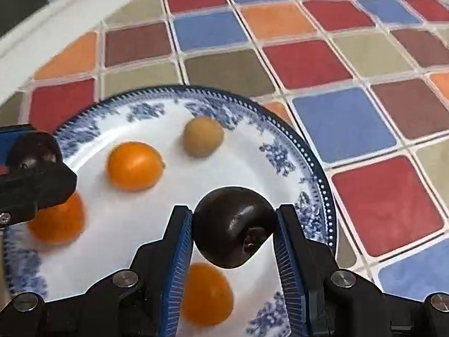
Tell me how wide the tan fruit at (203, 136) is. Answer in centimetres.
3.0
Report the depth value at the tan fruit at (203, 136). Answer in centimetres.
22.5
